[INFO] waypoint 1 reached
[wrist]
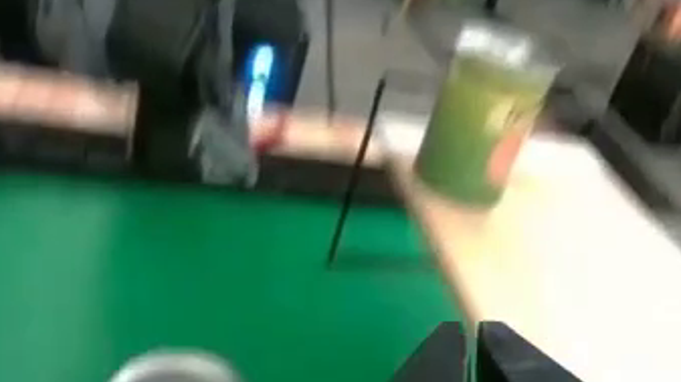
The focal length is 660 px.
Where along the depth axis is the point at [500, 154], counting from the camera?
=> From where the picture was taken, the point at [500, 154] is about 16 inches away.
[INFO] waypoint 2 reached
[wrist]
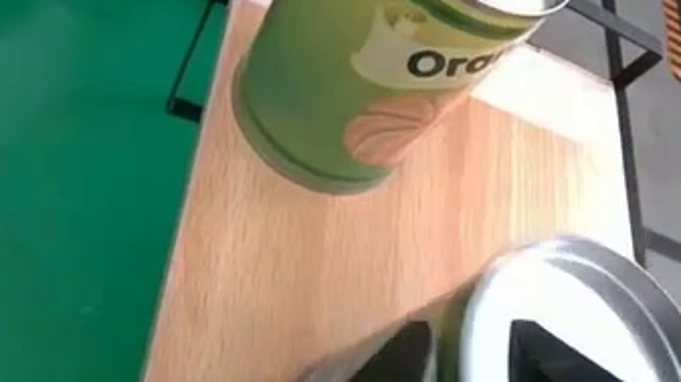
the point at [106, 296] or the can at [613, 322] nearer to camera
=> Looking at the point at [106, 296] and the can at [613, 322], what sits nearer the lens is the can at [613, 322].
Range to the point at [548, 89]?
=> The camera is separated from the point at [548, 89] by 12 inches.
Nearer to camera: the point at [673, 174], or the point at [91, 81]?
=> Depth-wise, of the point at [673, 174] and the point at [91, 81], the nearer is the point at [91, 81].
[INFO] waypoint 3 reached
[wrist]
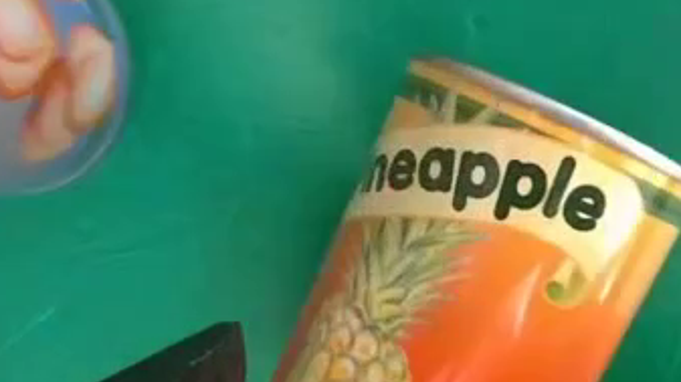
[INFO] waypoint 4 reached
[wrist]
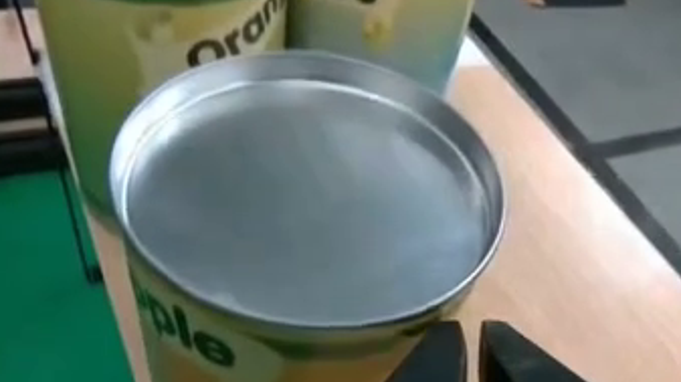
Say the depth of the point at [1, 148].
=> The depth of the point at [1, 148] is 17 inches.
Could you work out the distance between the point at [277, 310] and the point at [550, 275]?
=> Between the point at [277, 310] and the point at [550, 275], the distance is 6 inches.
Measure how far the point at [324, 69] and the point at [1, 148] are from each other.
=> Between the point at [324, 69] and the point at [1, 148], the distance is 14 inches.
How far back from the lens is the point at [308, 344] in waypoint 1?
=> The camera sees the point at [308, 344] in waypoint 1 at a depth of 20 inches.
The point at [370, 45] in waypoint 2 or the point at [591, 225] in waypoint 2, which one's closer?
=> Between the point at [591, 225] in waypoint 2 and the point at [370, 45] in waypoint 2, the one more in the foreground is the point at [370, 45] in waypoint 2.
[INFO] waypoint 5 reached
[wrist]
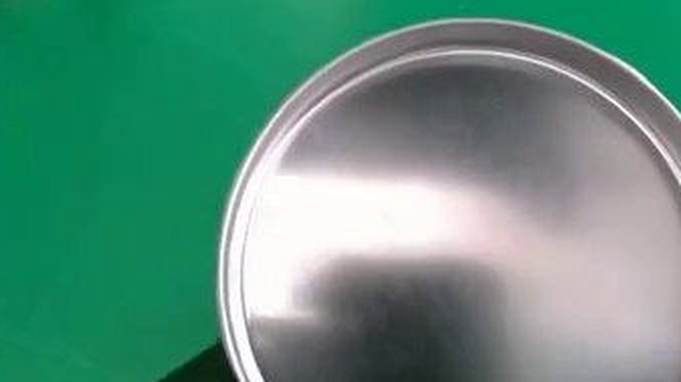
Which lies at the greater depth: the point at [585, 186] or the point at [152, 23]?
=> Comparing the point at [152, 23] and the point at [585, 186], the more distant object is the point at [152, 23].
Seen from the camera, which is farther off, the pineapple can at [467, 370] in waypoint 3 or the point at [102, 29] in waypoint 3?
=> Checking the pineapple can at [467, 370] in waypoint 3 against the point at [102, 29] in waypoint 3, the farther from the camera turns out to be the point at [102, 29] in waypoint 3.
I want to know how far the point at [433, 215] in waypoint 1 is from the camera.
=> The camera is separated from the point at [433, 215] in waypoint 1 by 16 inches.
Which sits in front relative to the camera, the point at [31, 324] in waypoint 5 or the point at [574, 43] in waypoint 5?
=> Between the point at [31, 324] in waypoint 5 and the point at [574, 43] in waypoint 5, the one closer to the camera is the point at [574, 43] in waypoint 5.
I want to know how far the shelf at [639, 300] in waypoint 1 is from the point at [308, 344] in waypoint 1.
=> The straight-line distance between the shelf at [639, 300] in waypoint 1 and the point at [308, 344] in waypoint 1 is 10 inches.
